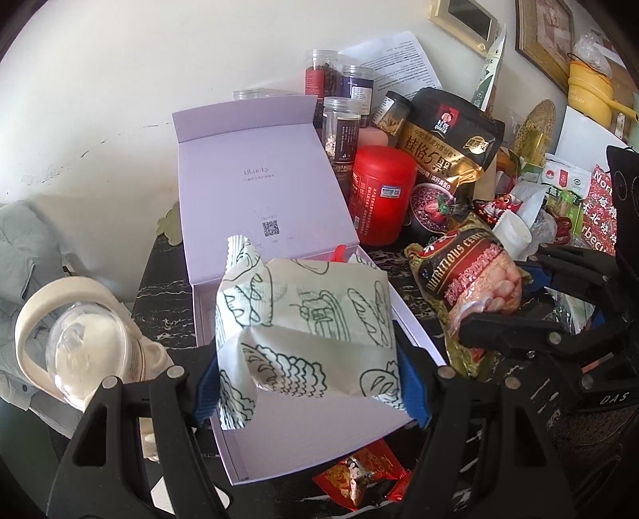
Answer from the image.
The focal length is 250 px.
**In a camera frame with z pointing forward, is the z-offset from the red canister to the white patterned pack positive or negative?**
Negative

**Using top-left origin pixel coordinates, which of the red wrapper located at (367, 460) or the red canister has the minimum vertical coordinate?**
The red canister

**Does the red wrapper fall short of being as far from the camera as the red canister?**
Yes

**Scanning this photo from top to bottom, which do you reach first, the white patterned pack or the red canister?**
The red canister

